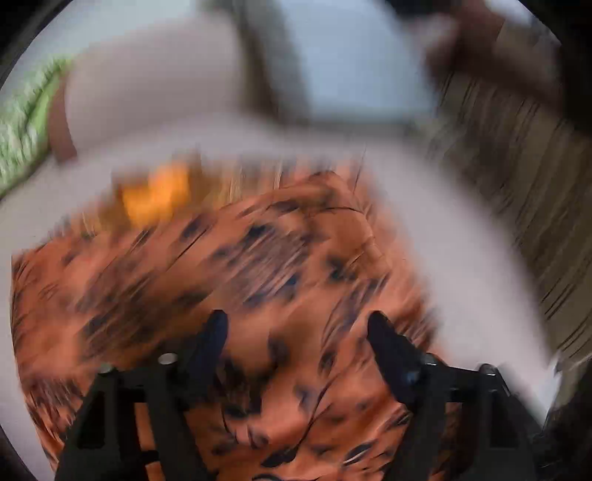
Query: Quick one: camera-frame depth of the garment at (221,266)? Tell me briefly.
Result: Depth: 0.203 m.
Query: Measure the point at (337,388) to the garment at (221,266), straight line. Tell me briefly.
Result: Best guess: 0.146 m.
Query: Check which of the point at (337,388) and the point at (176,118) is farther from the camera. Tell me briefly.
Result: Farther: the point at (176,118)
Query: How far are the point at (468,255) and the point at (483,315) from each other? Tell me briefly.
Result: Somewhere around 0.097 m.
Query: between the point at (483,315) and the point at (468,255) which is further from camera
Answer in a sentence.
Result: The point at (468,255), it's more distant.
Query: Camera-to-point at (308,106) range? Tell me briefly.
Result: Estimated at 0.281 m.
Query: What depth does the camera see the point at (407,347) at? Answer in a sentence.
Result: The point at (407,347) sits about 0.081 m away.
